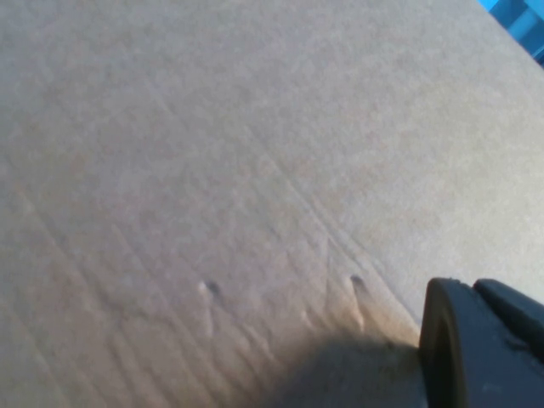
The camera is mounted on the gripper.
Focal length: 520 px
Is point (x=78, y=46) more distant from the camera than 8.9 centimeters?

yep

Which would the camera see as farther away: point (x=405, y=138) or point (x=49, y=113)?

Point (x=405, y=138) is more distant.

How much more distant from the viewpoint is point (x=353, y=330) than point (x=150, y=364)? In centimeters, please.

Approximately 2.1 centimeters.

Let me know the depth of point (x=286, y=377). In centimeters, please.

It's about 10.8 centimeters away.

